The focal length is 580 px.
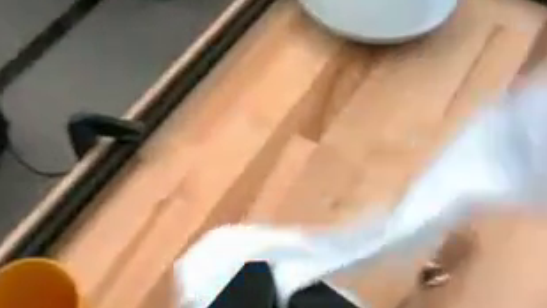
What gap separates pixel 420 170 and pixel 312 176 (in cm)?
10.9

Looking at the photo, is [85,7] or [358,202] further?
[85,7]

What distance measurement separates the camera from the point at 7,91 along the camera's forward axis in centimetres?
165.7

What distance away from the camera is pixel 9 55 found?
173.9 cm

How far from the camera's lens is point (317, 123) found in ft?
2.046

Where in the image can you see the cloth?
(243, 255)

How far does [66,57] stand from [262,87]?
127.6 centimetres

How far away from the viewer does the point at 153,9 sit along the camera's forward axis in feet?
6.085

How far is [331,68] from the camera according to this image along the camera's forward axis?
0.670 meters

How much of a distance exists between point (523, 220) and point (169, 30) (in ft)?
4.703

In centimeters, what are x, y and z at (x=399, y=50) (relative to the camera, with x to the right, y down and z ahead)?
(14.4, -11.9, 68.8)

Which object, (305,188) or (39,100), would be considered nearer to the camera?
(305,188)

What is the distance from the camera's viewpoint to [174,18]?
1.833 m

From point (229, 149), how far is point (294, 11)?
221 mm

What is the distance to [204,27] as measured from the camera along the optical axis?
5.933 ft

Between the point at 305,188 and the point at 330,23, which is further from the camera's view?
the point at 330,23

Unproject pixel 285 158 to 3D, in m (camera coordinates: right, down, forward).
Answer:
(0.011, 0.005, 0.596)

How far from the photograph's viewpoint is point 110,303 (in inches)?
19.61
